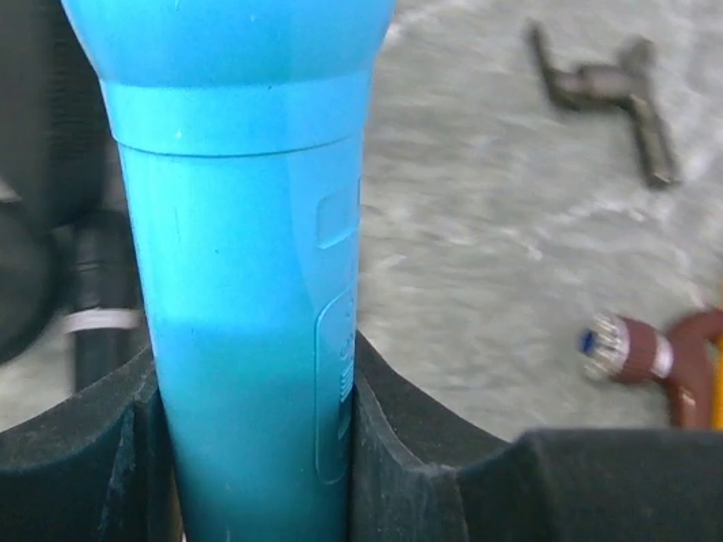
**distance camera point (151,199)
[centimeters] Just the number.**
7.4

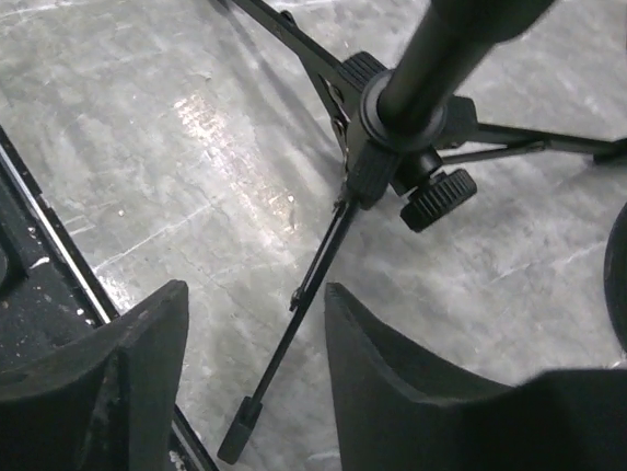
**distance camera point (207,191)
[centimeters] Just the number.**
18.7

